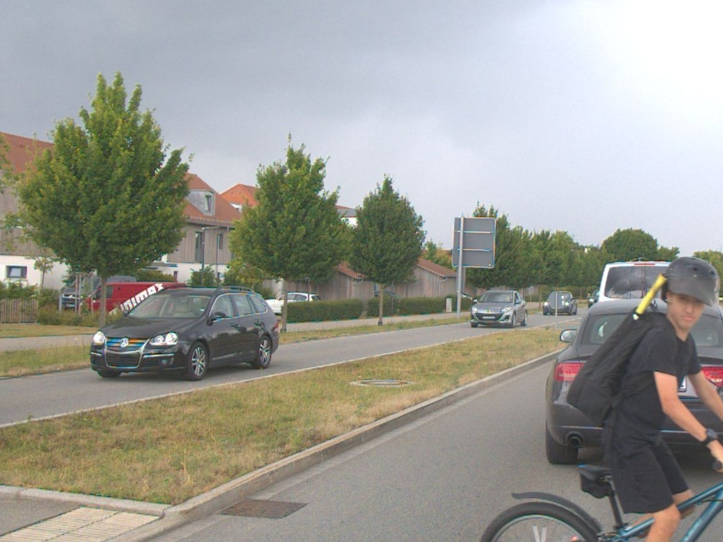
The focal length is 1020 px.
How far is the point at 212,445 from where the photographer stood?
9140 mm

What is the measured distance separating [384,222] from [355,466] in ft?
136

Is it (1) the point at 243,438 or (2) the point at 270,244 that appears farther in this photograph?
(2) the point at 270,244

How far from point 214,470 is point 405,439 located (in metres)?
2.64

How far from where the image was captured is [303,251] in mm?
38229

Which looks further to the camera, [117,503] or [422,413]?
[422,413]

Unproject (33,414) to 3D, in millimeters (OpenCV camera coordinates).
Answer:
(-3871, 1616, 12287)

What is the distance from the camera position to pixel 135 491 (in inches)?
285

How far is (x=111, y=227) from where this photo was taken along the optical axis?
2623 centimetres

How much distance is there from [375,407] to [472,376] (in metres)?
4.55

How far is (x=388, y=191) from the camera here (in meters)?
50.9

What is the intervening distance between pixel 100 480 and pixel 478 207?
66.5 meters

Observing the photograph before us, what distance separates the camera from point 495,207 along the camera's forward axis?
72.9 meters

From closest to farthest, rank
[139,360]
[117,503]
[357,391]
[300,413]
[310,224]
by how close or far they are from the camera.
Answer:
[117,503], [300,413], [357,391], [139,360], [310,224]

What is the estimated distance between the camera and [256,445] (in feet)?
30.2

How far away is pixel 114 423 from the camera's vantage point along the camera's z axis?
10475 millimetres

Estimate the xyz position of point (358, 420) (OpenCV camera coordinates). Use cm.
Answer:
(-3, 150, 1077)

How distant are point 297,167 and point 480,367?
74.0ft

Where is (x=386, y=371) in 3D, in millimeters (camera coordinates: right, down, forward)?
(433, 1648, 17580)

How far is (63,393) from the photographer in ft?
47.8

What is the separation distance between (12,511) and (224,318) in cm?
1040

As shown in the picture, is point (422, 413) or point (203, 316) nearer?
point (422, 413)

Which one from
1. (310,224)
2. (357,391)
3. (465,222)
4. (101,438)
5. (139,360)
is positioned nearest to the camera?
(101,438)
